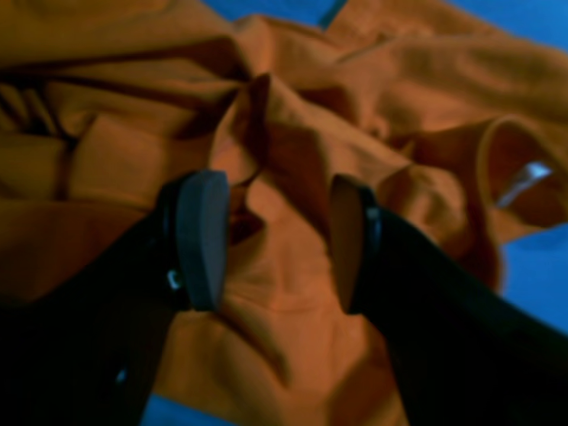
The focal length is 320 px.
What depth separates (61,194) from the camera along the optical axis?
17.9 centimetres

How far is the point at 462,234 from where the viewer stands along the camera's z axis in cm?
18.3

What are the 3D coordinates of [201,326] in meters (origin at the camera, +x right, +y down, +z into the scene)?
(-0.044, 0.061, 0.171)

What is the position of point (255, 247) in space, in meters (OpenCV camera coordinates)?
(-0.015, 0.018, 0.175)

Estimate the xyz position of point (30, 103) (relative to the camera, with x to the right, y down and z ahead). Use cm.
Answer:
(-14.7, -6.4, 18.3)

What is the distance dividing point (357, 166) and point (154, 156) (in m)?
0.12

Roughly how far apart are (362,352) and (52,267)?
175 mm

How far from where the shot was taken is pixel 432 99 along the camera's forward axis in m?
0.22

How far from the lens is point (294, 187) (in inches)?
7.52

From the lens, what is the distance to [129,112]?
0.19 meters

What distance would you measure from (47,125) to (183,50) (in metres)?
0.09

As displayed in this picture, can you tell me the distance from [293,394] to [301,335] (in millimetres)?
30

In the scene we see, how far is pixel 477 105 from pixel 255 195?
16.2cm

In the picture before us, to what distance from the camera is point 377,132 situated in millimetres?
209

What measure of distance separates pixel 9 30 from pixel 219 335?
21.4cm

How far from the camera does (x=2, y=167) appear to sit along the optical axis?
0.18 metres

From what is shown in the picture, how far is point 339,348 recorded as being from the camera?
0.596 ft

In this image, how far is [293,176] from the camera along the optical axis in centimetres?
18.9
